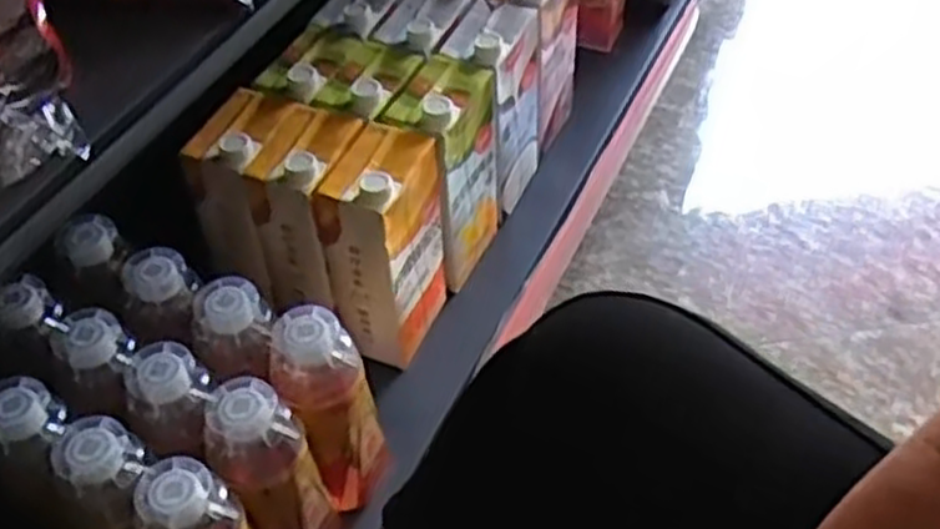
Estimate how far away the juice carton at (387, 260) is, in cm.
79.5
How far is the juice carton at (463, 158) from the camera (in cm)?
84.8
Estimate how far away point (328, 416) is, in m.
0.663
